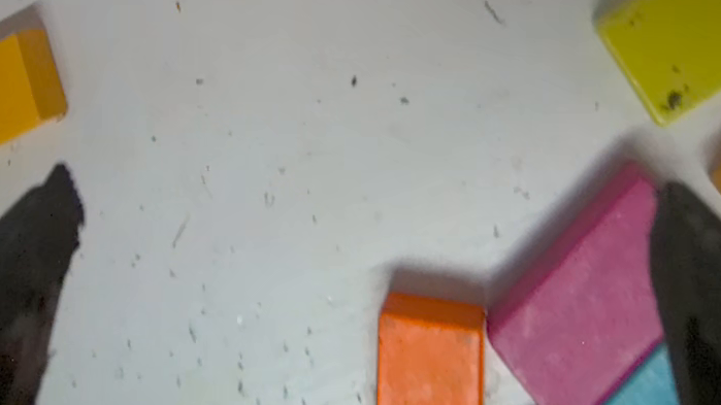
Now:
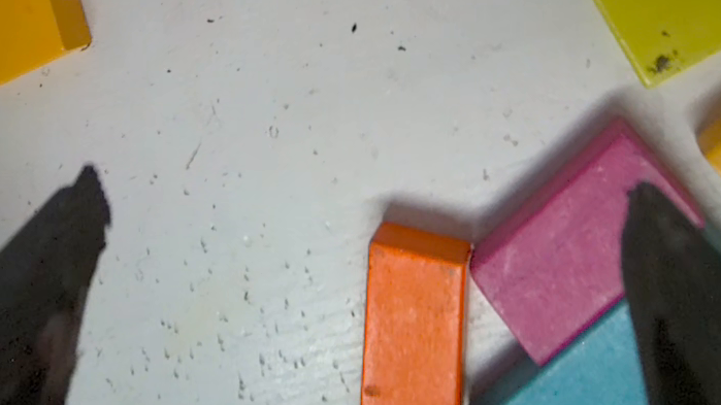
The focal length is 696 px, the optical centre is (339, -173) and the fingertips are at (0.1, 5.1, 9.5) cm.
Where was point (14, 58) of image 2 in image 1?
out of view
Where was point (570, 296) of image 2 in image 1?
[595, 356]
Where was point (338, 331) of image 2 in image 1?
out of view
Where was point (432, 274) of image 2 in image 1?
[448, 343]
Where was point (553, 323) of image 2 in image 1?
[578, 387]
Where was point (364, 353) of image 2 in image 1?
out of view
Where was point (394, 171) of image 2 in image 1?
[400, 234]
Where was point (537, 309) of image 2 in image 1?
[561, 374]
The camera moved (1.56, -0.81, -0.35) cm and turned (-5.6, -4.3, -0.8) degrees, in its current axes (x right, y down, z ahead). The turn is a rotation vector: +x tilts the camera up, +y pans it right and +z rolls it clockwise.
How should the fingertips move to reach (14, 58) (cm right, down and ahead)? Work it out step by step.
Match in image 1: out of view, so can't triangulate
Estimated depth ≈ 24.6 cm
Right of the camera ≈ -11.5 cm
Down from the camera ≈ 7.6 cm
Offset = (right, down, depth) - fingertips = (-11.5, 7.6, 24.6) - (0.1, 5.1, 9.5) = (-11.6, 2.5, 15.1) cm
Would the fingertips close on that exact spot? no
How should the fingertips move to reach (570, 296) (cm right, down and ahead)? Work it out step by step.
Match in image 1: (595, 356)
Lens distortion: small
With the camera's turn undone = (595, 356) rotated by (5.6, 4.3, 0.8) degrees = (630, 273)
Disparity in x = 630 - 570 = 60 px
Pixels from centre = 630 - 339 = 291 px
Depth = (focal length × move right - pixels from centre × move ahead) / disparity = (696 × 1.56 - 291 × (-0.35)) / 60 = (1085.76 - (-101.85)) / 60 = 1187.61 / 60 = 19.8 cm
Right of the camera ≈ 6.6 cm
Down from the camera ≈ 12.5 cm
Offset = (right, down, depth) - fingertips = (6.6, 12.5, 19.8) - (0.1, 5.1, 9.5) = (6.5, 7.4, 10.3) cm
Would the fingertips close on that exact spot? no
